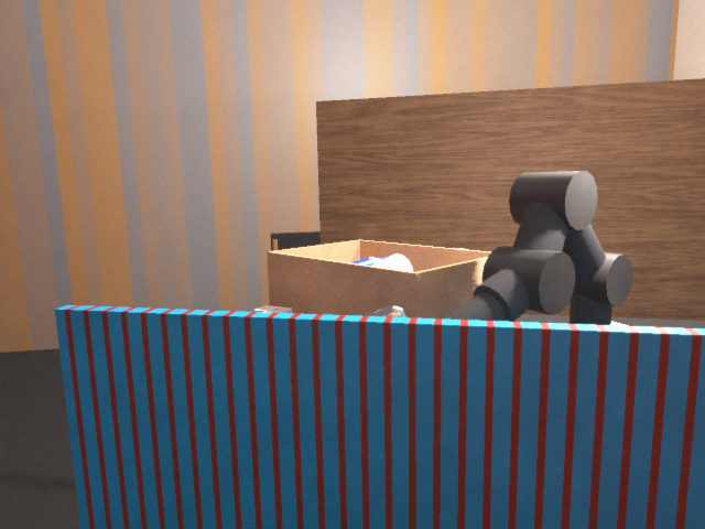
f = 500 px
Q1. How far off is the spot at (473, 280) from whoever took this picture, in centimetres? Leave out the unit.
A1. 83.5

Q2. Depth reading at the spot at (156, 343), in centimetres? Leave out the unit.
A2. 54.3

Q3. Please report the distance between the lens and the spot at (525, 290). Report lengths in centimetres. Leave out the unit.
A3. 61.7

Q4. distance from camera to the spot at (505, 194), in centimetres? Leave out the unit.
A4. 144.9

Q5. Judge whether the spot at (577, 283) lies more than 61cm away from the camera. (yes/no)
A5. Yes

Q6. Would the spot at (389, 129) be more than 300cm from the camera in this shot? (yes/no)
A6. No

